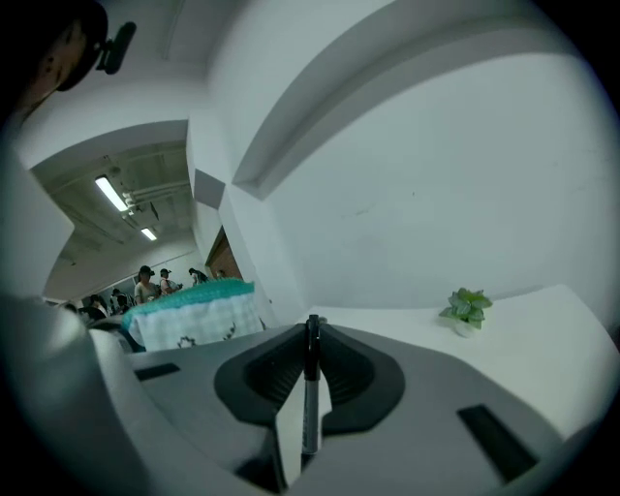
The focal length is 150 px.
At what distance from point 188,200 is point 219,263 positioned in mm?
2102

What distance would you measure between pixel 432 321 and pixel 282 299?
776mm

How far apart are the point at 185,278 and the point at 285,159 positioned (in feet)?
19.619

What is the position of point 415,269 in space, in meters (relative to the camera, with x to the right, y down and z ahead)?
(0.335, 0.064, 0.412)

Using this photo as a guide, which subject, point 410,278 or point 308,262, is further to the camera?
point 308,262

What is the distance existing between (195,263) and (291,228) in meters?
5.737

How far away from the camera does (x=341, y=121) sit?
1.300ft

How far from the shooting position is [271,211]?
2.730 feet

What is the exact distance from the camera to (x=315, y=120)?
17.77 inches

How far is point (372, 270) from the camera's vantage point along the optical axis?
52.4 centimetres

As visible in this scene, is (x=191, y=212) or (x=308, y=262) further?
(x=191, y=212)

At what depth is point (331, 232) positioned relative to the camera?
595 millimetres

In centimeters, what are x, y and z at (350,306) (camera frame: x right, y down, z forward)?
(18.7, 27.3, 66.5)

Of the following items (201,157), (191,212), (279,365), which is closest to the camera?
(279,365)

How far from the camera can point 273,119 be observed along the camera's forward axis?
1.405 ft

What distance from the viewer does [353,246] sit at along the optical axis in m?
0.549

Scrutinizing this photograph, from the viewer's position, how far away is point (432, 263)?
0.369m
